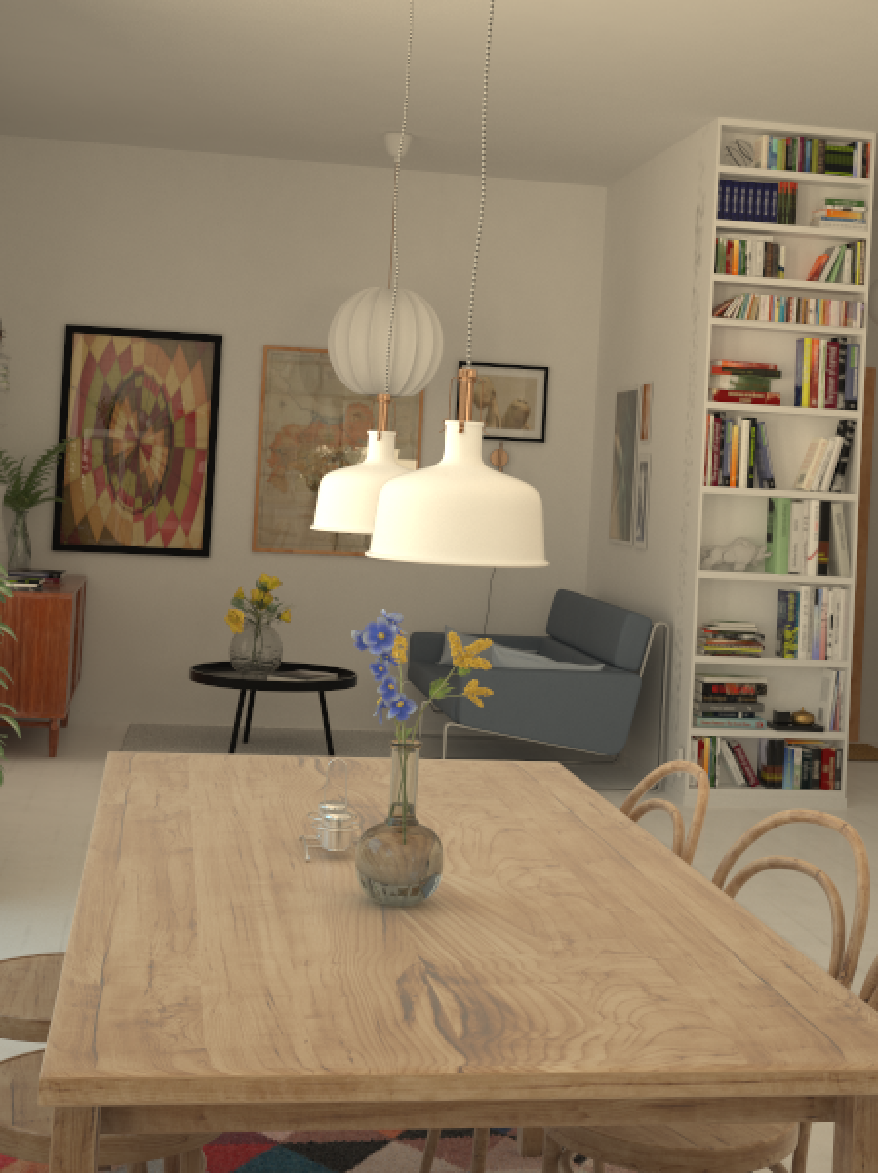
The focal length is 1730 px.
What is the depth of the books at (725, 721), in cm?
740.5
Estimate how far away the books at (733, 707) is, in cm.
739.0
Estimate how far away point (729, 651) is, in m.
7.37
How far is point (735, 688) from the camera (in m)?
7.37
